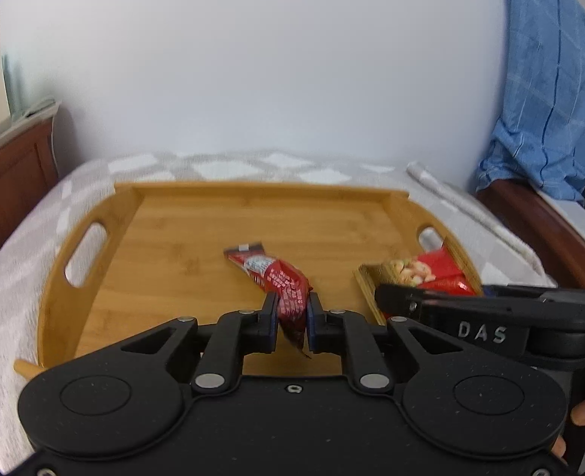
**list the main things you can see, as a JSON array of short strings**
["wooden tray", "slim red item", "red and gold packet", "black gripper", "checked cloth", "blue fabric", "white wall"]

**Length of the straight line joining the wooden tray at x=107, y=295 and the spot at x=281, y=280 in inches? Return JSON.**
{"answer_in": 5.9}

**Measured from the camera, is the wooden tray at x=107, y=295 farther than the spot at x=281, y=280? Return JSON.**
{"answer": true}

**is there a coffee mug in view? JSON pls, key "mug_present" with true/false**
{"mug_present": false}

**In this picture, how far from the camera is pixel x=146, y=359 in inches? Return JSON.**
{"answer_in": 2.5}

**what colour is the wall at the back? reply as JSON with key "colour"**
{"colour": "white"}

